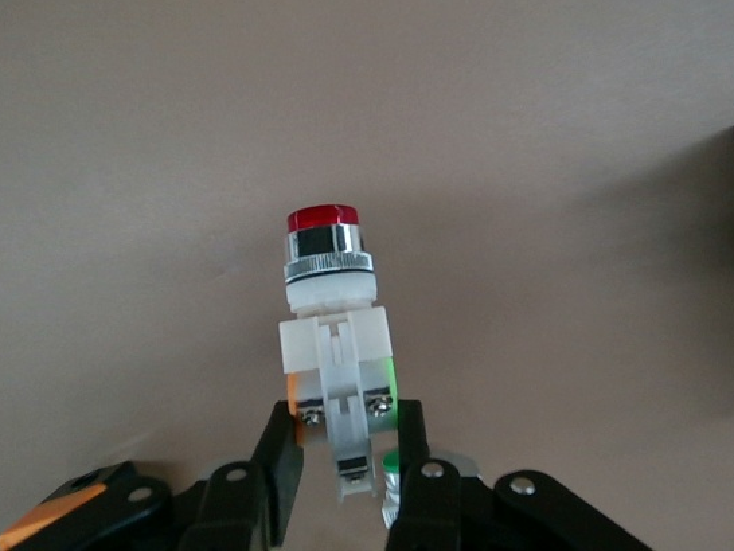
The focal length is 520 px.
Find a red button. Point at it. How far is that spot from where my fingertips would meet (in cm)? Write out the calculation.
Where the fingertips would meet: pixel (349, 431), depth ≈ 16.4 cm
Red button: pixel (331, 214), depth ≈ 18.1 cm
Forward = object depth - fingertip depth = 18.1 - 16.4 = 1.7 cm
Right of the fingertips ≈ -0.7 cm
Down from the fingertips ≈ -6.9 cm
Straight-line distance = sqrt(forward^2 + right^2 + down^2) = sqrt(1.7^2 + (-0.7)^2 + (-6.9)^2) = 7.1 cm
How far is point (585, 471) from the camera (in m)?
0.358
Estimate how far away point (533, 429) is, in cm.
36.0
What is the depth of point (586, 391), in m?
0.349
